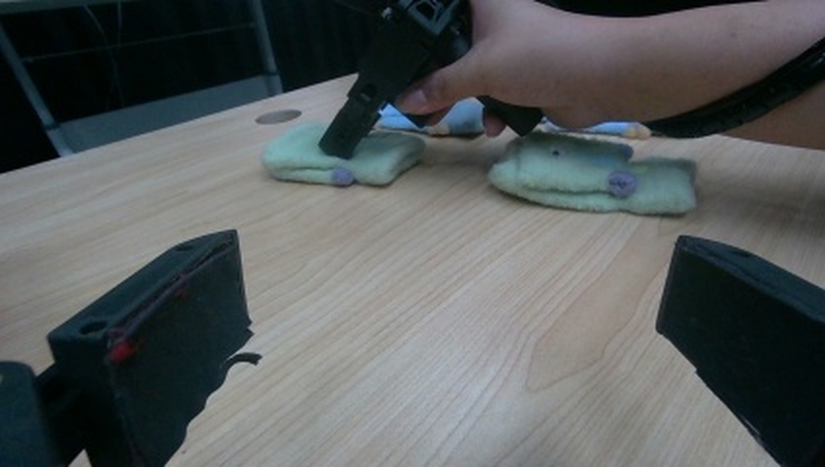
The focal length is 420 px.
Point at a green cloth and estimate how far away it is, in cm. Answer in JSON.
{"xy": [296, 160], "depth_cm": 30.5}
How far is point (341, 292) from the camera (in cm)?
20.5
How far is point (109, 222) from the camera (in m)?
0.284
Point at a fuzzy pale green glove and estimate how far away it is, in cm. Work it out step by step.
Location: (569, 172)
Opposite edges: (498, 162), (693, 190)
Apparent size = √((693 − 498)² + (190 − 162)²) = 197 px
Actual size ≈ 11.0 cm
Distance = focal length × actual size ÷ apparent size = 420 × 11.0 ÷ 197 = 23.5 cm
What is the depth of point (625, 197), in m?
0.243
